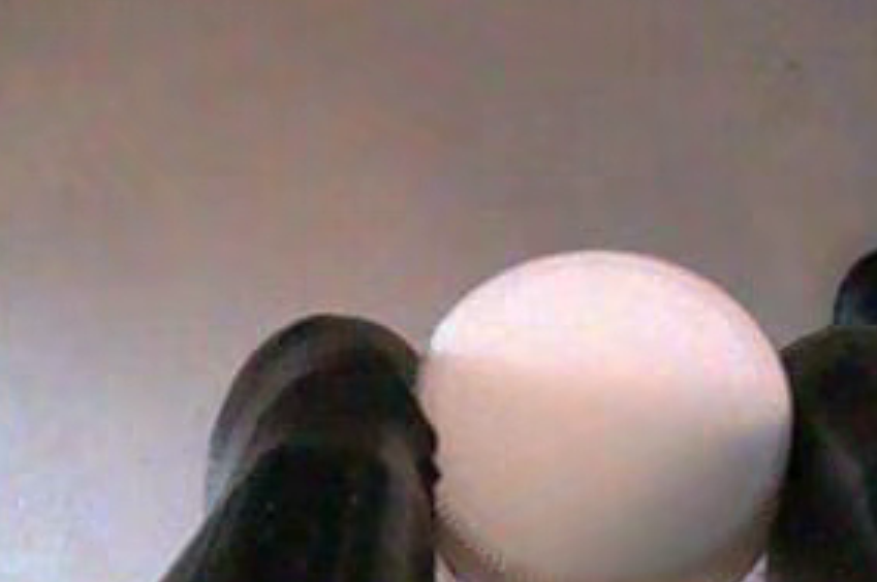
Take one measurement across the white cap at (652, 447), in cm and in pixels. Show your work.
Real size ≈ 2.4 cm
Edge pixels: (438, 447), (785, 447)
Size in pixels = 785 − 438 = 347 px
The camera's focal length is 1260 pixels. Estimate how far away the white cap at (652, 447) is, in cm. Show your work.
Depth = focal length × real size ÷ size in pixels = 1260 × 2.4 ÷ 347 = 8.7 cm
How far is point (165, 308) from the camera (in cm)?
68.4
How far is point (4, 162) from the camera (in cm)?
69.6
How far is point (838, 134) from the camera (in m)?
0.613
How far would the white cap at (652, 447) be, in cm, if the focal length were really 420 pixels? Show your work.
Depth = focal length × real size ÷ size in pixels = 420 × 2.4 ÷ 347 = 2.9 cm
